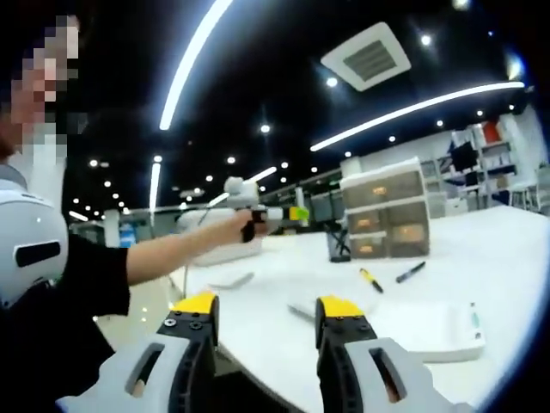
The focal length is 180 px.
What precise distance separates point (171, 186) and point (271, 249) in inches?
200.26

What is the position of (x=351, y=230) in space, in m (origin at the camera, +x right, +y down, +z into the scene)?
(0.217, 0.046, 0.456)

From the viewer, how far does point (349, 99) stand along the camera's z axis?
2524 millimetres

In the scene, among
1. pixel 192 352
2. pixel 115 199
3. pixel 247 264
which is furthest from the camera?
pixel 115 199

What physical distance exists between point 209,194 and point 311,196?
3.184 m

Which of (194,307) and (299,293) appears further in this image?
(299,293)

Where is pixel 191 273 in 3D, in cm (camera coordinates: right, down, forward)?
(-30.8, 23.4, 63.8)

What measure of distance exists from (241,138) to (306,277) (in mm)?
3690

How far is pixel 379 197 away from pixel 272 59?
230.0 cm

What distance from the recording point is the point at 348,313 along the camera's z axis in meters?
0.083

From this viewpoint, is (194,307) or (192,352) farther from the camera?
(194,307)

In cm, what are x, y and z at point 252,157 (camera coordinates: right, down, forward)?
(-46.5, -144.9, 455.1)

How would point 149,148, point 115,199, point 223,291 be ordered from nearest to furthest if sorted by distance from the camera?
1. point 223,291
2. point 149,148
3. point 115,199

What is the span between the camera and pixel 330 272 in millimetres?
422

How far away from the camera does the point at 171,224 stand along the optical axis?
18.569 ft

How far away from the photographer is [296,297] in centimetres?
31.5

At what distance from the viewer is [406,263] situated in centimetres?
31.8

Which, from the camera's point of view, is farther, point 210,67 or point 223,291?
point 210,67

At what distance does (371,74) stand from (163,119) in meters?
2.872

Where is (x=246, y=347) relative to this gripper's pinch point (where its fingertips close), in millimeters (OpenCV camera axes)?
(-40, 106, 48)

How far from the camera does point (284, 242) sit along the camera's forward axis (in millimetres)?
1315

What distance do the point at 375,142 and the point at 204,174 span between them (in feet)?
16.232

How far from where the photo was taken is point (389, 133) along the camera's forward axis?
3729 millimetres

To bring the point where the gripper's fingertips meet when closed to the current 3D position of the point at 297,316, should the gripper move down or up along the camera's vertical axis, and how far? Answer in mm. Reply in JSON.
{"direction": "down", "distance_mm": 99}

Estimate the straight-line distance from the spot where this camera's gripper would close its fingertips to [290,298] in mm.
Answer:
211

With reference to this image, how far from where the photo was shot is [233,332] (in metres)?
0.214

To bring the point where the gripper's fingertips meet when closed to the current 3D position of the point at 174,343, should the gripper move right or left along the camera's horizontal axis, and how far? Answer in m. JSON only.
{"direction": "left", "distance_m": 0.049}
